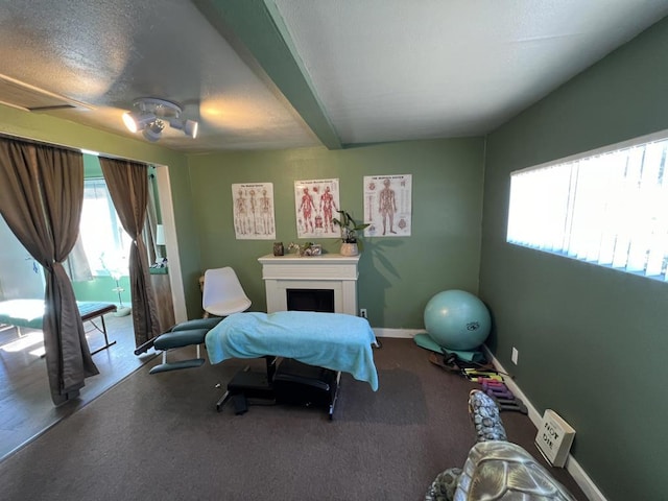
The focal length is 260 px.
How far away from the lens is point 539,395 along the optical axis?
1.84 metres

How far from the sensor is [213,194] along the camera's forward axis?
3381 mm

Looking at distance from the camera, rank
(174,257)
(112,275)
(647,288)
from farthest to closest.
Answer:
(112,275), (174,257), (647,288)

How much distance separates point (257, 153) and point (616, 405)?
11.8ft

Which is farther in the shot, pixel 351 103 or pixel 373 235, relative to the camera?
pixel 373 235

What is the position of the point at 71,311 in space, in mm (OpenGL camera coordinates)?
(-2169, -505, -2137)

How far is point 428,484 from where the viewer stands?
145cm

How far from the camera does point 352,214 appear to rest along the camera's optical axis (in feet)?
10.2

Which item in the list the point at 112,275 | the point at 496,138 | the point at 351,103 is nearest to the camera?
the point at 351,103

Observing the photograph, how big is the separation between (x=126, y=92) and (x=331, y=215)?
6.81 ft

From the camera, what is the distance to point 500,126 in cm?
243

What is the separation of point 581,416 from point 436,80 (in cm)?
209

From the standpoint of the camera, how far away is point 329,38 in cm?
114

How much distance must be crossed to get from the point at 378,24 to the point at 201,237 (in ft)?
10.6

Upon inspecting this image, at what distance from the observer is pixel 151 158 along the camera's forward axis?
2807 mm

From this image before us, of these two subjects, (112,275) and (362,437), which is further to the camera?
(112,275)

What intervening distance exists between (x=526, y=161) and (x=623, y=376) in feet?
4.97

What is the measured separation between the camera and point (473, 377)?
2.35 meters

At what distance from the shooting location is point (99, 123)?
2127 mm

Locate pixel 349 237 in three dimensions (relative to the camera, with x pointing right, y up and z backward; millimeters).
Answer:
(177, 152, -3018)

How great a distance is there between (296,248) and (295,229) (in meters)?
0.25

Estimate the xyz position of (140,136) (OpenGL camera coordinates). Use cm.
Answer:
(-190, 112, -253)
